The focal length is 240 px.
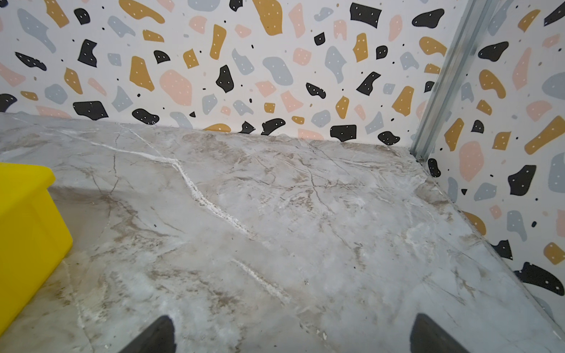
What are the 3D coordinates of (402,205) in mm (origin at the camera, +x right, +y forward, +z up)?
(168, 330, -38)

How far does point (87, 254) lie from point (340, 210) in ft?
0.888

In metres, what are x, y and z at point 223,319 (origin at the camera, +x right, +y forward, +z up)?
(-0.047, 0.193, -0.108)

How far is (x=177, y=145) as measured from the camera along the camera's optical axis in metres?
0.412

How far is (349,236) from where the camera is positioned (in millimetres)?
276

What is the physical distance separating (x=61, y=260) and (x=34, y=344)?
0.067m

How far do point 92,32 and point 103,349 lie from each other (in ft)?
1.519

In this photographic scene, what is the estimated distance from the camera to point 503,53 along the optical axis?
14.07 inches

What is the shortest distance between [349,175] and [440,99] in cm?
25.1

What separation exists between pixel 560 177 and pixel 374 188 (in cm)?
20.9

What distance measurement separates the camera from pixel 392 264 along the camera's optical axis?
0.814ft

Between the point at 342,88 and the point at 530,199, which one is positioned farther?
the point at 342,88

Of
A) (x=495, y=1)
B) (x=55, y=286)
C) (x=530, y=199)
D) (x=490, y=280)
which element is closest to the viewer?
(x=55, y=286)

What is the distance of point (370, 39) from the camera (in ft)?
1.409

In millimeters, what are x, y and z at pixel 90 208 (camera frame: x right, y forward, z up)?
(-214, 282, -34)

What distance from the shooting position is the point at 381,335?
0.624 feet

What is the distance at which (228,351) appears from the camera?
0.575 ft

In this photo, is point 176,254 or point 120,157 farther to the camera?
point 120,157

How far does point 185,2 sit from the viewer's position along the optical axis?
1.337 ft

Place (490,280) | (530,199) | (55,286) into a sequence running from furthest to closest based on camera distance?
(530,199) → (490,280) → (55,286)

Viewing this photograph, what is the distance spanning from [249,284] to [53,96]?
52.5cm

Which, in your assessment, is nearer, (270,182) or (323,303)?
(323,303)

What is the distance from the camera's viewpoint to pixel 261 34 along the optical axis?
42.8cm
